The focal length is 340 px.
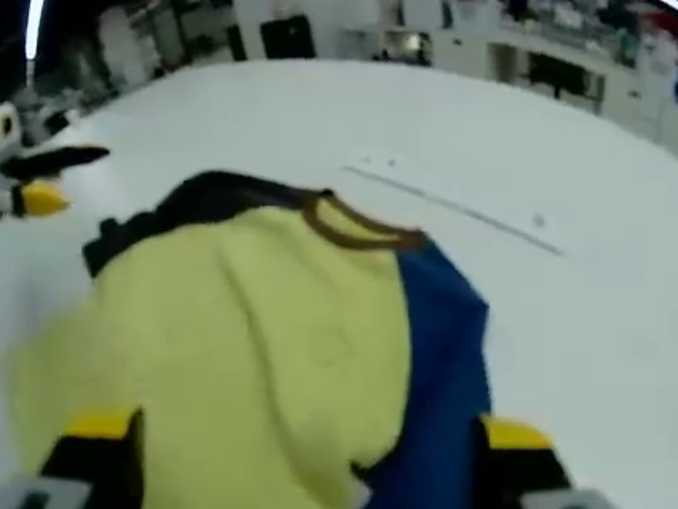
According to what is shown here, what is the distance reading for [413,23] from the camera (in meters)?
1.88

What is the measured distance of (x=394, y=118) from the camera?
1.831 ft

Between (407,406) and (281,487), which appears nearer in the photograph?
(281,487)

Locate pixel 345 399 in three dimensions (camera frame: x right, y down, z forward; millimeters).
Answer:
(6, 89, 193)

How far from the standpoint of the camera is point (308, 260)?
0.991ft

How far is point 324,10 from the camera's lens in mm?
2216

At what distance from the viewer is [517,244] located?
12.04 inches

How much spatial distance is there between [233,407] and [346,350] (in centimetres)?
8.9

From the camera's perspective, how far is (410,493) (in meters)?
0.15

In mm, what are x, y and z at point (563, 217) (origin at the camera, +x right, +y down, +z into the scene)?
(267, -44, 330)

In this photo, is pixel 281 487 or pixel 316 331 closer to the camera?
pixel 281 487

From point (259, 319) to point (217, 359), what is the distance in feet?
0.15

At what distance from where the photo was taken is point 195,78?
117.6cm

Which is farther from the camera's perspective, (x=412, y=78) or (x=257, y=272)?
(x=412, y=78)

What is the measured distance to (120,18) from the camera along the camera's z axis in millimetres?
3407

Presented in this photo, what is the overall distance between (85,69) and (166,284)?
560.0 cm

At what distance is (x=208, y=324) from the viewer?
259 mm

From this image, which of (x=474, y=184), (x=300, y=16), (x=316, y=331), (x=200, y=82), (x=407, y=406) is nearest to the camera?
(x=407, y=406)

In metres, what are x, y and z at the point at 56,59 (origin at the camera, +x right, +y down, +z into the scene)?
(-4.074, -3.006, 3.006)

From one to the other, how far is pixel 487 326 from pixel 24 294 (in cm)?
55.1

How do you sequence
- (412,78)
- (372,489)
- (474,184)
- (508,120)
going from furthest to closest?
(412,78) → (508,120) → (474,184) → (372,489)

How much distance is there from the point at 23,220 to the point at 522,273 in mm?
866

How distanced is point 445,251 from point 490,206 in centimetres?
9.9
